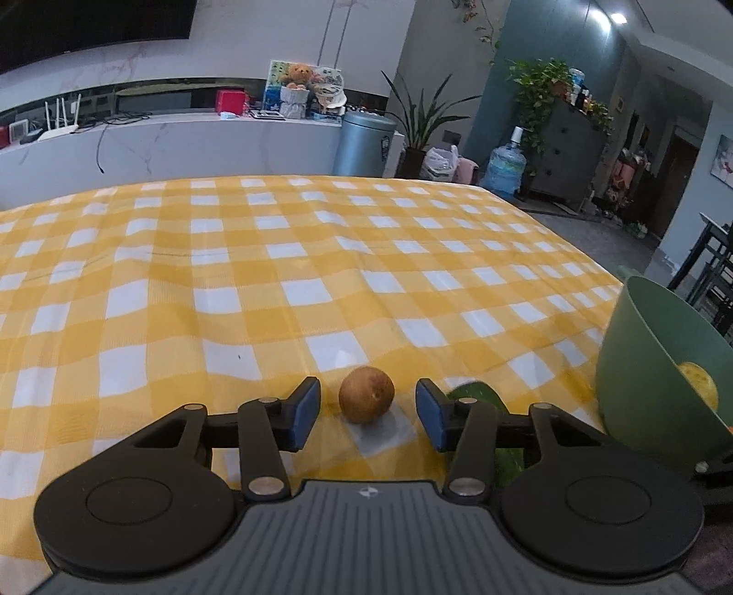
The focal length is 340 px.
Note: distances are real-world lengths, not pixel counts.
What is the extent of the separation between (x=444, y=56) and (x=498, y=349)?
2256mm

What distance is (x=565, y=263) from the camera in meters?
0.428

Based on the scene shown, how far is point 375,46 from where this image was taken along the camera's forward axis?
1.534m

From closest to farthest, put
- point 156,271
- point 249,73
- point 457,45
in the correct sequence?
1. point 156,271
2. point 249,73
3. point 457,45

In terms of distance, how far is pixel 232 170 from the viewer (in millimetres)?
1405

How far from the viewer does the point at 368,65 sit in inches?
63.04

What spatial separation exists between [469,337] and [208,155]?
1.494 metres

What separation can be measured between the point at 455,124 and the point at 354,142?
1.129 meters

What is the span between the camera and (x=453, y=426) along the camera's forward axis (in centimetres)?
10.2

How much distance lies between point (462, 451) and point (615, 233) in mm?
4072

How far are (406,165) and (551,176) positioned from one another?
1535mm

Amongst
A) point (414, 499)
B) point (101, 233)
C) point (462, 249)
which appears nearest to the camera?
point (414, 499)

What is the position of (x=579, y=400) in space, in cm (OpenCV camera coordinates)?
(15.4, 7.0, 21.0)

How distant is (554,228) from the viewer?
220.5 centimetres

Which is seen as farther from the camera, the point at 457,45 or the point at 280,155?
the point at 457,45

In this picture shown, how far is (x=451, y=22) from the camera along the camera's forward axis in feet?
5.181

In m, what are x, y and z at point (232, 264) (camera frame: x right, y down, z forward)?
(-0.104, -0.032, 0.247)

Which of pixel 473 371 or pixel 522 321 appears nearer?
pixel 473 371

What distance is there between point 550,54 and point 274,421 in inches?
127.69

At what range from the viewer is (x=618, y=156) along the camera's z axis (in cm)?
340.1

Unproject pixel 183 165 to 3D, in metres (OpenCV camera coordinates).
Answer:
(-0.822, -0.621, 1.265)

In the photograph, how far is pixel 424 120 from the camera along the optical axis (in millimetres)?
1810
